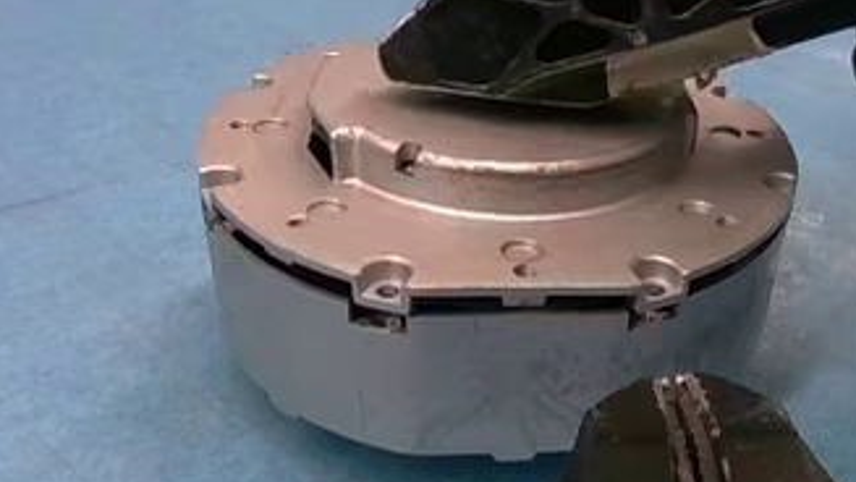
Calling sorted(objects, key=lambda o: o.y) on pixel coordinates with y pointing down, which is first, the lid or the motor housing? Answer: the lid
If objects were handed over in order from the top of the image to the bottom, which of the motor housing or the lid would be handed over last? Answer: the motor housing
